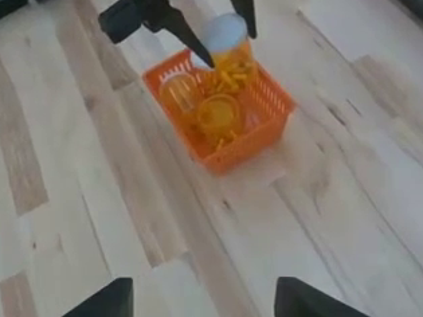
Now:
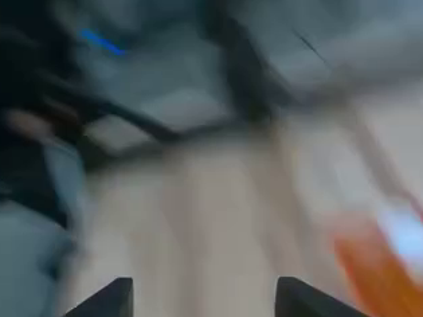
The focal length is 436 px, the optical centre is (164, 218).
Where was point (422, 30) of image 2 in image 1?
out of view
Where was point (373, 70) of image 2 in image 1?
out of view
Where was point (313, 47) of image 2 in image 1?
out of view
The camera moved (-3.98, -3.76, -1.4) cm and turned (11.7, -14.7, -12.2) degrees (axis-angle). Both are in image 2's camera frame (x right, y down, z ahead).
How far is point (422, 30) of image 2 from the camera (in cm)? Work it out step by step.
Match in image 1: out of view, so can't triangulate
Estimated depth ≈ 76.3 cm
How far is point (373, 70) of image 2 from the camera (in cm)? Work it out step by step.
Match in image 1: out of view, so can't triangulate
Estimated depth ≈ 74.6 cm
